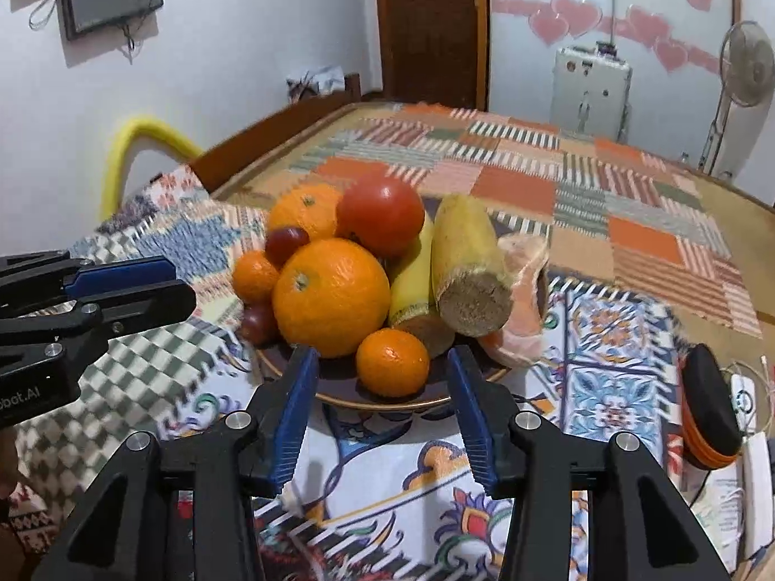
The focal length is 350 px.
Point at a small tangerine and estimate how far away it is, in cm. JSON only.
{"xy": [393, 362], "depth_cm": 15.0}
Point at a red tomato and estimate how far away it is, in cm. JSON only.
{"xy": [380, 216], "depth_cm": 18.4}
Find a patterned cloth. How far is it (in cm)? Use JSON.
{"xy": [390, 488], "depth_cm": 14.0}
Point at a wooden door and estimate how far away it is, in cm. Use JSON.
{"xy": [429, 0], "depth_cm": 196.3}
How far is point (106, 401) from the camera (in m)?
0.173
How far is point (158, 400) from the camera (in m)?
0.178
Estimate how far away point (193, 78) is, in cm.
117.4
